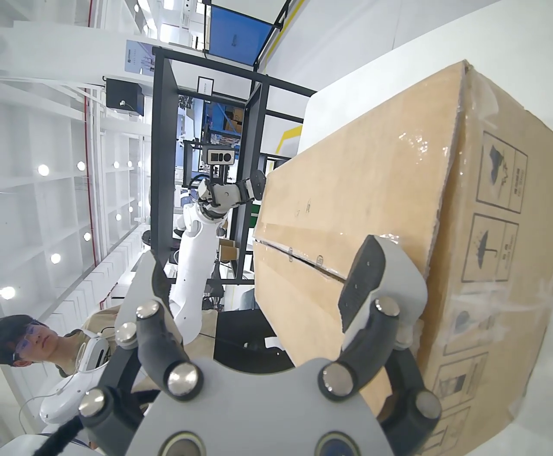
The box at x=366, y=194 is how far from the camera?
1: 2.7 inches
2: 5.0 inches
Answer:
2
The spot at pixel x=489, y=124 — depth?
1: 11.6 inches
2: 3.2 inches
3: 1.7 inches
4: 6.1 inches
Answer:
2
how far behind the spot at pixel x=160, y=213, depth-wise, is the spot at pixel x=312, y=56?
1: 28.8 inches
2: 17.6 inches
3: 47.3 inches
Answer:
3
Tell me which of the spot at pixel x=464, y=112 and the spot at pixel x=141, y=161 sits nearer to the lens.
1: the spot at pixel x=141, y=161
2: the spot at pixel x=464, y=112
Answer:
2
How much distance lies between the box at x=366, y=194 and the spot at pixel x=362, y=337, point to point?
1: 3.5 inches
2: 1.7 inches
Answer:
1
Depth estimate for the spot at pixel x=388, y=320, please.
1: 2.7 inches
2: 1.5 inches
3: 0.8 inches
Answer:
1
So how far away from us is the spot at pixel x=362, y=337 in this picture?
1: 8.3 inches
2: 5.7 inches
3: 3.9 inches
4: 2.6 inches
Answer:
4
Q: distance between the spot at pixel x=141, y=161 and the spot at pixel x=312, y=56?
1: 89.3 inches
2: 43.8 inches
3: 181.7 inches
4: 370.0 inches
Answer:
3
